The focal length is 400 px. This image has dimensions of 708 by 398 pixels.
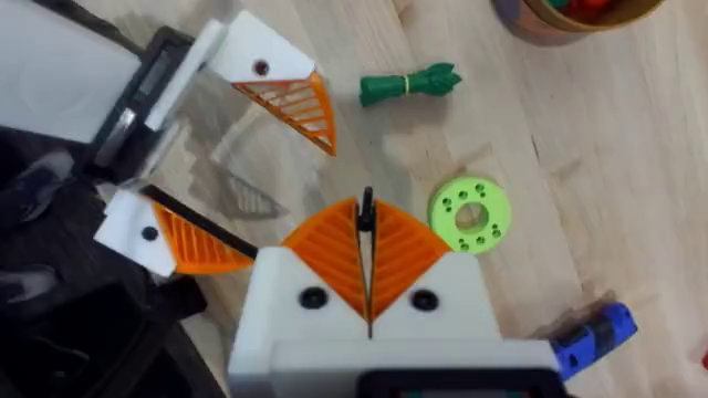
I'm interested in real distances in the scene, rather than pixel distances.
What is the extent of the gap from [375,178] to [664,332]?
430 millimetres

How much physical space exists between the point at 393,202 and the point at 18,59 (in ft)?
1.120

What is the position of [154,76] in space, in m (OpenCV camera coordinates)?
(-0.112, -0.063, 0.220)

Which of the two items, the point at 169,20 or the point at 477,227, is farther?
the point at 477,227

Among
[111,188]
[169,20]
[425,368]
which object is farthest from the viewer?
[169,20]

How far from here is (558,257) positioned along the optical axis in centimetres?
48.4

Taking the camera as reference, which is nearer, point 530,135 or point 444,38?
point 444,38

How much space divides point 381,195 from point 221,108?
0.190 m

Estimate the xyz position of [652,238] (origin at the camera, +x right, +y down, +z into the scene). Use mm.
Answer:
(354, 55, 489)

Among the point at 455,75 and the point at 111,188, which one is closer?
the point at 111,188

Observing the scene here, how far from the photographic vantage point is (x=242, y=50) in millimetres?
233

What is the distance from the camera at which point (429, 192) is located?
0.453 m

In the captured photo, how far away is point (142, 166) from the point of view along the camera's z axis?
10.28 inches

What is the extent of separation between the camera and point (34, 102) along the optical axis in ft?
0.607

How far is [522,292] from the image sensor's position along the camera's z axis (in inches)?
19.31

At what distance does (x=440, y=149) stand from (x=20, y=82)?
1.172 ft

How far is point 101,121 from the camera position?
0.218m

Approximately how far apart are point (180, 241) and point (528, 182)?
1.204 ft

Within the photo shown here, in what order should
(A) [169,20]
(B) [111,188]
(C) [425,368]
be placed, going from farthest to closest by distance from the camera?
(A) [169,20] > (B) [111,188] > (C) [425,368]

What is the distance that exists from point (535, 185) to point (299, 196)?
0.879ft

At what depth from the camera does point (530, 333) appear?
19.83 inches

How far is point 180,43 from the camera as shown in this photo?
0.724 ft

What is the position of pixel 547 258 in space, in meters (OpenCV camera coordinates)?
(0.224, 0.078, 0.483)
